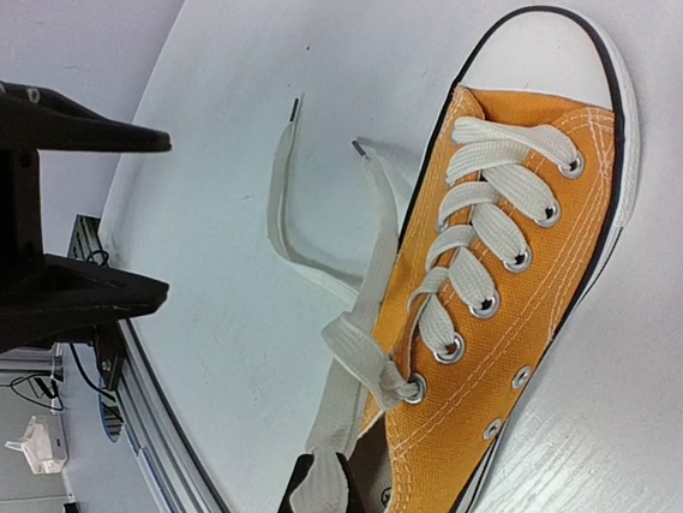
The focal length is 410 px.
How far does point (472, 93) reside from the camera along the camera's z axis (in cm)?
14.1

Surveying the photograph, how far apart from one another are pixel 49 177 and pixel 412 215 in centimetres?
57.6

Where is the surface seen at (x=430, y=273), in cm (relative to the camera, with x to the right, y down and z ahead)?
(2.8, 0.5, 12.7)

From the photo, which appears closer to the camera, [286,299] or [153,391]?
[286,299]

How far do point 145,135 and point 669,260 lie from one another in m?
0.199

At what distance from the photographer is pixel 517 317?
0.377 feet

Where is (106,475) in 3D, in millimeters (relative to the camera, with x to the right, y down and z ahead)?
(-326, 306, 457)

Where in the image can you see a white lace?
(357,343)

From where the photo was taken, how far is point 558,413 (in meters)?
0.143

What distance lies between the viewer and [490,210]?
0.391 feet

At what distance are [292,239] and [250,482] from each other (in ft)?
0.580

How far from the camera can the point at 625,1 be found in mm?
132

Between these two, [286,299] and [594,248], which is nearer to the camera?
[594,248]

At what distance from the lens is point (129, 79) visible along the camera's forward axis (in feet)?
1.639

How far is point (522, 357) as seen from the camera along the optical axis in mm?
116

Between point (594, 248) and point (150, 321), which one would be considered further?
point (150, 321)

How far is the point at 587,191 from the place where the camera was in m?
0.111

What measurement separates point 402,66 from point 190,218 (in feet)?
0.761
